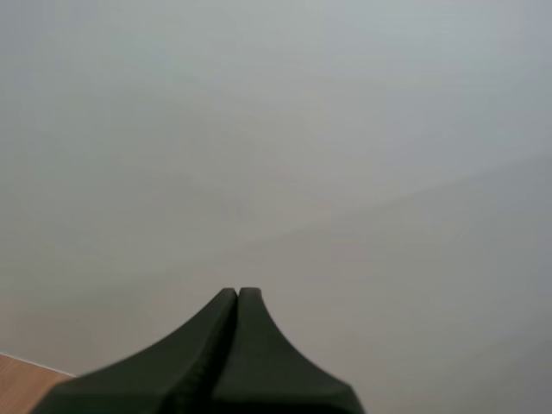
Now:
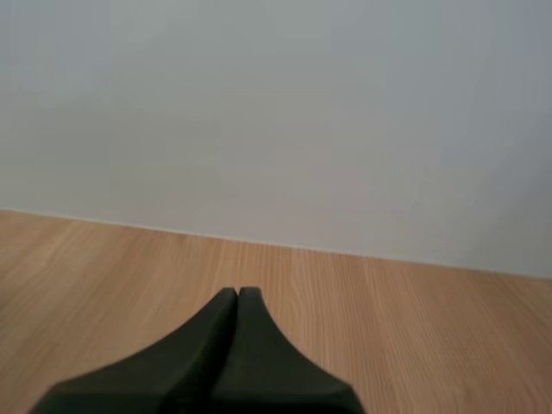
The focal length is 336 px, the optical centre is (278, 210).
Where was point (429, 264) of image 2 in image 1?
out of view
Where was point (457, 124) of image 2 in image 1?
[378, 376]
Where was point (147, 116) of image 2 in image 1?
[141, 321]
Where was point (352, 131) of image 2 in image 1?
hidden
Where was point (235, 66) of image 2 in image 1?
hidden
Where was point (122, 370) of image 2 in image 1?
on the gripper
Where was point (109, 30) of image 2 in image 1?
[125, 267]
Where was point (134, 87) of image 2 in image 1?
[135, 303]
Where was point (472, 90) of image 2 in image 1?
[390, 358]
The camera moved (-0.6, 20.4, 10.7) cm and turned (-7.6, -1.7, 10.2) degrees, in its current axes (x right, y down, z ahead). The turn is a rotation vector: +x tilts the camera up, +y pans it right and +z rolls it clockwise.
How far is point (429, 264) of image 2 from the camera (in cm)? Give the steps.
In image 1: out of view, so can't triangulate
Depth ≈ 40.0 cm
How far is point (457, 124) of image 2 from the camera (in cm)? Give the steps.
In image 1: (378, 376)
Lens distortion: small
Corrected for the turn = (378, 376) rotated by (7.6, 1.7, -10.2) degrees = (407, 305)
Parallax in y = 305 − 124 = 181 px
Pixels from centre = 305 − 210 = 95 px
Depth = (focal length × move down − pixels from centre × move ahead) ÷ parallax = (336 × 20.4 − 95 × 10.7) ÷ 181 = (6854.4 − 1016.5) ÷ 181 = 5837.9 ÷ 181 = 32.3 cm
